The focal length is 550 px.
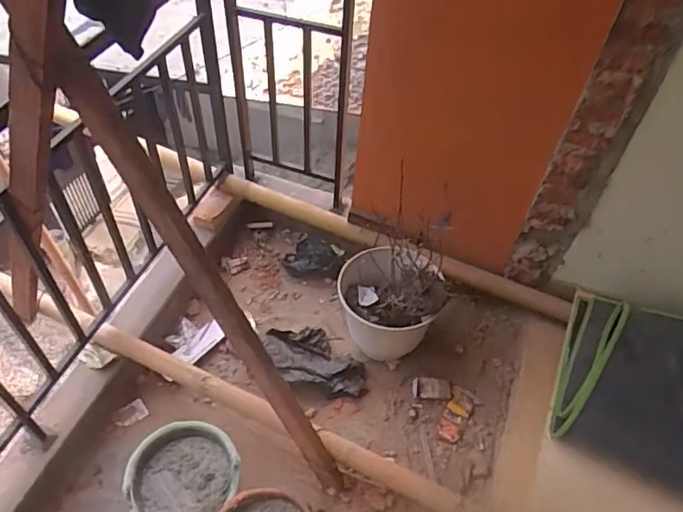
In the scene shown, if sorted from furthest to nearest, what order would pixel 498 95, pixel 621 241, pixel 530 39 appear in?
pixel 621 241, pixel 498 95, pixel 530 39

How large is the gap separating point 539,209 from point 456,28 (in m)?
0.594

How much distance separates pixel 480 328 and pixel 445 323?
0.330 ft

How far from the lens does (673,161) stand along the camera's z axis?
55.00 inches

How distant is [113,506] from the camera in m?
1.348

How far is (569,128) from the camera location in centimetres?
122.3

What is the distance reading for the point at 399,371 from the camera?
5.241ft

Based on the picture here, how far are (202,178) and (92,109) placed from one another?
103.3 cm

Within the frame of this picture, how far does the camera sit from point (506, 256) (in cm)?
157.5

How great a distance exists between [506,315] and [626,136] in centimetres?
61.9

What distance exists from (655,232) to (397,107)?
0.699 meters

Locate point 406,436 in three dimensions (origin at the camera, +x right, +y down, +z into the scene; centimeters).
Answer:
(17.2, 48.6, 148.8)

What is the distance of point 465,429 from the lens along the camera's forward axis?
149.1cm

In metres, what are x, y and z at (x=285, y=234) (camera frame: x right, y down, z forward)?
(-0.191, -0.073, 1.862)

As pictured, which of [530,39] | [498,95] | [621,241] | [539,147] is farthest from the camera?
[621,241]

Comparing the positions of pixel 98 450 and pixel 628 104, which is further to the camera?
pixel 98 450

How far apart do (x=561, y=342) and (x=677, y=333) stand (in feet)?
0.997

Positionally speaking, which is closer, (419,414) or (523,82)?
(523,82)

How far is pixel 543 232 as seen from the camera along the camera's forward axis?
58.48 inches

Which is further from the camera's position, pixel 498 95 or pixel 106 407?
pixel 106 407

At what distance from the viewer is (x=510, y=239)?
150.7 cm

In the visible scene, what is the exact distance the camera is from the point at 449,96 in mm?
1126

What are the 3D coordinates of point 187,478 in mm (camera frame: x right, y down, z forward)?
(-360, 518, 1262)
